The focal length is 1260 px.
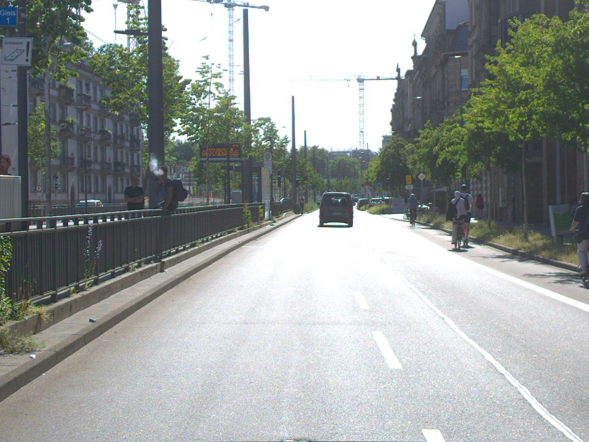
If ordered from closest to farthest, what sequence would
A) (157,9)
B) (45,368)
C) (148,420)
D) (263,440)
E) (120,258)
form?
1. (263,440)
2. (148,420)
3. (45,368)
4. (120,258)
5. (157,9)

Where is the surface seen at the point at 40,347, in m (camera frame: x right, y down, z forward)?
(-2.27, 1.12, 11.28)

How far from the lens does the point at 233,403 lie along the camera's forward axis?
377 inches

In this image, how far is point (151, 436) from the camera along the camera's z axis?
8251mm

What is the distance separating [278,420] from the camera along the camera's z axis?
8786 millimetres

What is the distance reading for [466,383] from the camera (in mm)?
10594

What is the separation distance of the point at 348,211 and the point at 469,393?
55320 mm

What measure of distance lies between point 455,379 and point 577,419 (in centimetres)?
205

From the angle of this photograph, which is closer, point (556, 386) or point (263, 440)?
point (263, 440)

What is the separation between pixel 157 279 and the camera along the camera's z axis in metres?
21.1

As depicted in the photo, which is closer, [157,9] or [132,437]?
[132,437]

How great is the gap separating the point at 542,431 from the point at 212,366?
383 centimetres

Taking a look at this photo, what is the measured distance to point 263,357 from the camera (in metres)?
12.3

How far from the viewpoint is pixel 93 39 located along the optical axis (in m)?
17.2

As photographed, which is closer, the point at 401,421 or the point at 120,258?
the point at 401,421

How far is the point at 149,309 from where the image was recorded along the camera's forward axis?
16.8 metres

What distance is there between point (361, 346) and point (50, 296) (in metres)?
3.37

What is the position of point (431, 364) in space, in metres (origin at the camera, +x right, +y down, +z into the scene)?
(1.28, 1.34, 11.83)

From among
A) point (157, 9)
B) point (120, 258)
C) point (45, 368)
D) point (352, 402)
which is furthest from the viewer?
point (157, 9)

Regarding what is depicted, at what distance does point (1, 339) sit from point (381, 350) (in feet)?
13.0

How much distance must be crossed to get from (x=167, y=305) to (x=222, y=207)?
17407 millimetres

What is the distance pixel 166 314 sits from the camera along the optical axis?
16.5 m

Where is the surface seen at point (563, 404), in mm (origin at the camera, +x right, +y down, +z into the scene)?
(2067, 1398, 9684)
